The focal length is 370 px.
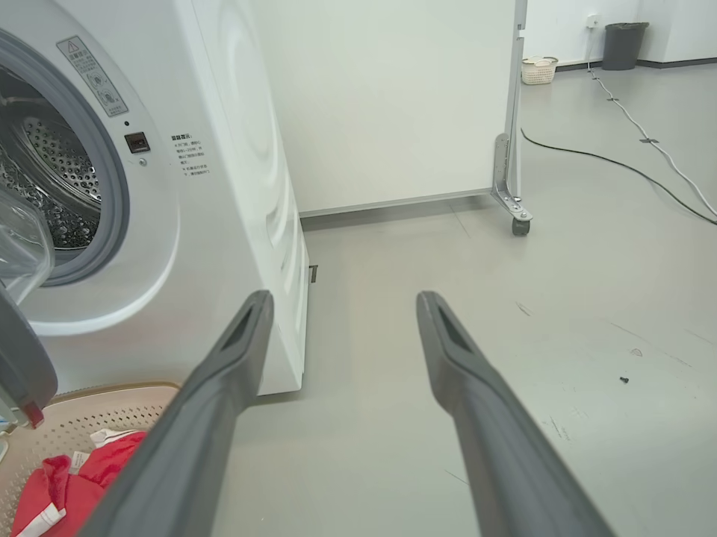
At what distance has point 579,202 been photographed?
3.664 ft

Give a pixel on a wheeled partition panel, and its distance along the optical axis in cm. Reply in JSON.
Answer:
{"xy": [513, 111], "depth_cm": 99.3}

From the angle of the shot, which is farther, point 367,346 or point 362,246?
point 362,246

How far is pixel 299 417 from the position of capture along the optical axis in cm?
59.9

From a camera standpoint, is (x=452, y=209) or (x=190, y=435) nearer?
(x=190, y=435)

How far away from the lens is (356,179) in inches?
42.06

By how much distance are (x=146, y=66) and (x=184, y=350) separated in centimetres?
38.0

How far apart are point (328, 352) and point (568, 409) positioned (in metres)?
0.42

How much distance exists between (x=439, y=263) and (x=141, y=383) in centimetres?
70.7

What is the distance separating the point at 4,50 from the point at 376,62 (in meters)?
0.75

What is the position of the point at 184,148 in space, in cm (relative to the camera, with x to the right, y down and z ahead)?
(-18.9, -13.0, 39.1)

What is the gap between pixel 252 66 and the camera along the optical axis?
627 mm

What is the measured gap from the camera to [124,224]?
1.457 ft

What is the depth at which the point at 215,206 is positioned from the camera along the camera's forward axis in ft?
1.40

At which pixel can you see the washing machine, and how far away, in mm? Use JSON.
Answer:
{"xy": [211, 187], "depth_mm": 415}

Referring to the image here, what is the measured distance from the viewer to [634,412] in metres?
0.54

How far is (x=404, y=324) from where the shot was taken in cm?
76.4

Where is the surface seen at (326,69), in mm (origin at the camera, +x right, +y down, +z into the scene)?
(-80, -484, 923)

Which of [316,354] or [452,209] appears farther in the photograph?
[452,209]
